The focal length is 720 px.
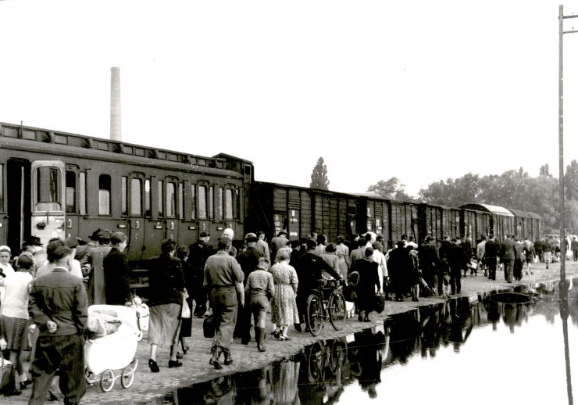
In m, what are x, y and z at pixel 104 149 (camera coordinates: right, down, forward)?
(-5.13, -1.46, 20.08)

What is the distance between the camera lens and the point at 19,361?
28.9 ft

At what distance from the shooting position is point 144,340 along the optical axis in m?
13.7

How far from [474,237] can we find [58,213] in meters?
36.6

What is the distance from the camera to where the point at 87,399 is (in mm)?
8414

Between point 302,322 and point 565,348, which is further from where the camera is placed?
point 302,322

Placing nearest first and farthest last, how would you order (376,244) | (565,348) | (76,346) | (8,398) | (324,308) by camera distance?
(76,346)
(8,398)
(565,348)
(324,308)
(376,244)

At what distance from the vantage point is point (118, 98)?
42.6 metres

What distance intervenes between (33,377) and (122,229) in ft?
41.0

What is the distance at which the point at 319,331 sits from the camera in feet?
46.4

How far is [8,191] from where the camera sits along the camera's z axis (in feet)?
54.0

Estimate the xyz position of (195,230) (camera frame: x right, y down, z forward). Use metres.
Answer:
(-2.91, 0.87, 22.56)

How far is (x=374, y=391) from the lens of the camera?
8.64m

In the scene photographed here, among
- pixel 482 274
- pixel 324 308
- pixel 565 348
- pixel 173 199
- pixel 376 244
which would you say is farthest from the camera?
pixel 482 274

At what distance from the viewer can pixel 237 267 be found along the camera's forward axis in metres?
10.8

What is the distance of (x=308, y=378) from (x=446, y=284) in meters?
13.7

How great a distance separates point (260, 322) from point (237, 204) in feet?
43.9

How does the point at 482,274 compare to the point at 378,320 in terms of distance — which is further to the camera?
the point at 482,274

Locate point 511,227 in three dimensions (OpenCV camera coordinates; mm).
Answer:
(17332, 1973, 56188)

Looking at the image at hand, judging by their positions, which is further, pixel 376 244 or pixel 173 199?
pixel 173 199

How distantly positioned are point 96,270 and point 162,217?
35.4 feet

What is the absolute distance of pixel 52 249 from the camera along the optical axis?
286 inches

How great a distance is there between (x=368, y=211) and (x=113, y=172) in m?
16.1
